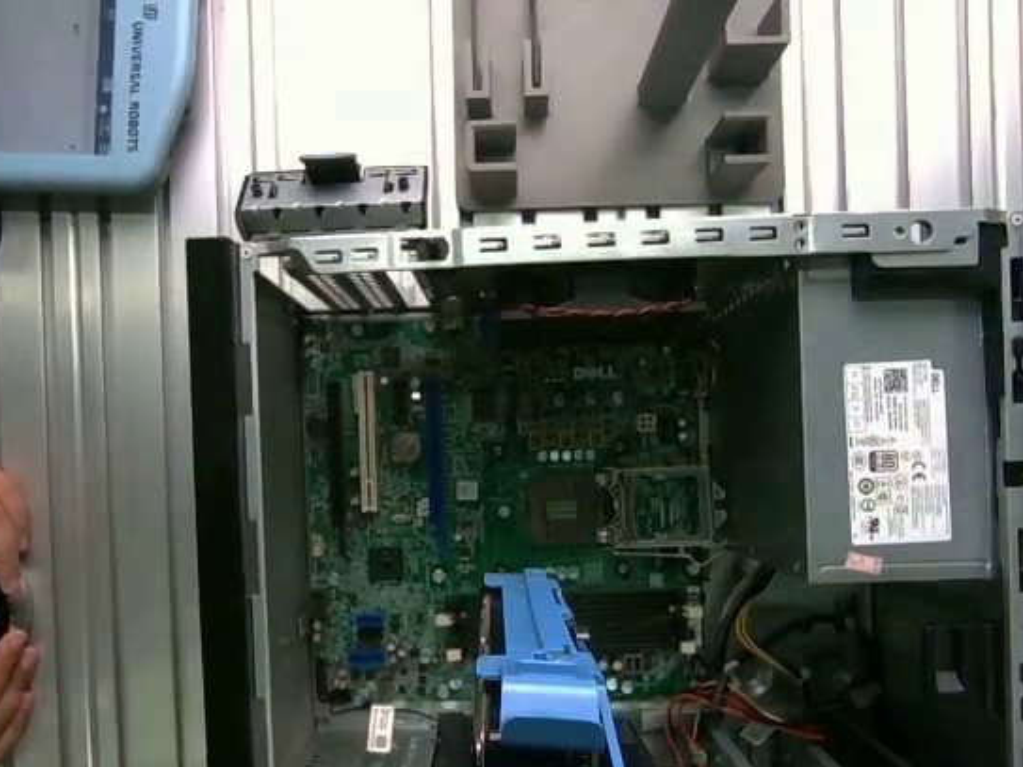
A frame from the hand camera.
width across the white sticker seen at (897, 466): 42 mm.
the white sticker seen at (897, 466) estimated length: 78 mm.
